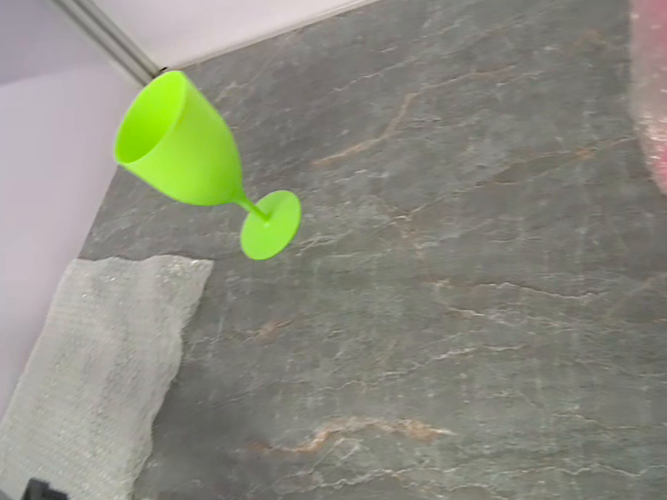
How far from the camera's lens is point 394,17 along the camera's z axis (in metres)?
0.571

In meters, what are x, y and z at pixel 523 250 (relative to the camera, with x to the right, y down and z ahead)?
(0.126, 0.003, 0.377)

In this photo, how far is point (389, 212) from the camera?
1.477ft

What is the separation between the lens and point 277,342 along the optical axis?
0.443 meters

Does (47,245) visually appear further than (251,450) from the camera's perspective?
Yes

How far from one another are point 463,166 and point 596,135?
0.089 meters

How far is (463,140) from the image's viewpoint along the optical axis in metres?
0.448

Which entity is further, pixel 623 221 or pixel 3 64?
pixel 3 64

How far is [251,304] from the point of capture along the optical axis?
0.482m

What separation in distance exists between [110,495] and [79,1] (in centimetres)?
68.2

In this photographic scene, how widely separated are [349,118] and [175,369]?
0.295 meters

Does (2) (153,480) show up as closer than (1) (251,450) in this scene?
No

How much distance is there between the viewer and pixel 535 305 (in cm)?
35.4

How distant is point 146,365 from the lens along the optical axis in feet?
1.689

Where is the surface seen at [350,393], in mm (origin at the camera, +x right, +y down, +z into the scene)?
(11, 103, 386)

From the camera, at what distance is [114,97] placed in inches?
32.06

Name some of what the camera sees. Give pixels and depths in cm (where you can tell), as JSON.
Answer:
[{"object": "lime green wine glass", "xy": [187, 141]}, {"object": "flat bubble wrap sheet", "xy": [110, 350], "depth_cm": 56.0}]

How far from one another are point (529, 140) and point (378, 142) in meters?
0.132
